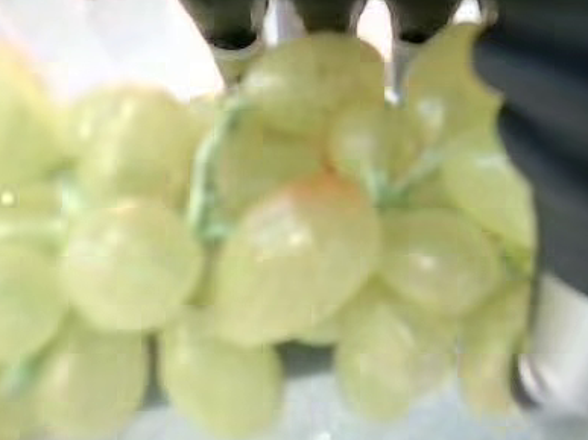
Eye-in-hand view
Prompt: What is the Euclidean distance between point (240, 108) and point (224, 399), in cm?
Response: 6.5 centimetres

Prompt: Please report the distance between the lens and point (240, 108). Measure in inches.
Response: 4.4 inches

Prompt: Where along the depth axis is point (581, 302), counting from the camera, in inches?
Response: 2.3 inches

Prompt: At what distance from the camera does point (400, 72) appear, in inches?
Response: 4.6 inches

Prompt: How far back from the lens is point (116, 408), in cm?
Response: 10.8 centimetres

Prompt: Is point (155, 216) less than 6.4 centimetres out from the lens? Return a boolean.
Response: false

